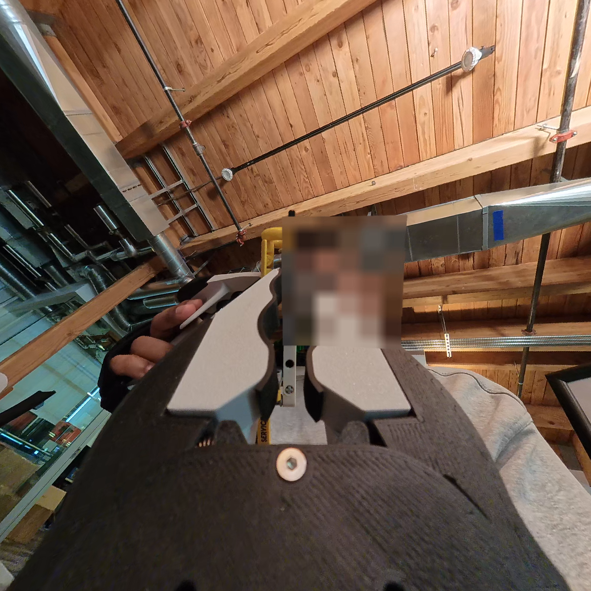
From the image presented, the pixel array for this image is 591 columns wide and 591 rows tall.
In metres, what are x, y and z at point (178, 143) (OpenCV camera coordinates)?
(-1.318, -1.706, 2.791)

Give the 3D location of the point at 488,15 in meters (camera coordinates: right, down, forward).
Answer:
(1.244, -1.807, 1.599)

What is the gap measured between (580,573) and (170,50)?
348.4 centimetres

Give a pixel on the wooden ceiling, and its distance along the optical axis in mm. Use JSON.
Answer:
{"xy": [319, 96], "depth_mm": 2136}

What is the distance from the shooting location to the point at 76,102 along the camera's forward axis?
2.138 meters

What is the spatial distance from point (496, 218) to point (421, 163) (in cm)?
86.3

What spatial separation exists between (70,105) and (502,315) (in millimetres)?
4738

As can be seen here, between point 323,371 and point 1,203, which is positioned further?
point 1,203

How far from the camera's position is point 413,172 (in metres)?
2.029

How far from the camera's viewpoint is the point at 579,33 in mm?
1223

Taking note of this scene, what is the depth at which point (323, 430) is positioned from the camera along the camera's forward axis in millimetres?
390

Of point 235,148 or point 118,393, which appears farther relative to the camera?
point 235,148

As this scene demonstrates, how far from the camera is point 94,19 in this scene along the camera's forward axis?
90.79 inches

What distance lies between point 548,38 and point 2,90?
501.7 centimetres

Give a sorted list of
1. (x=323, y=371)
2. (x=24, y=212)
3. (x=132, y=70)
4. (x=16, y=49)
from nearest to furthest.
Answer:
(x=323, y=371), (x=16, y=49), (x=132, y=70), (x=24, y=212)

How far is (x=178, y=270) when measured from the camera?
2.952 metres

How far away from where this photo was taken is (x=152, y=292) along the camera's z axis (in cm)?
303.2

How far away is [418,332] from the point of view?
3.186m
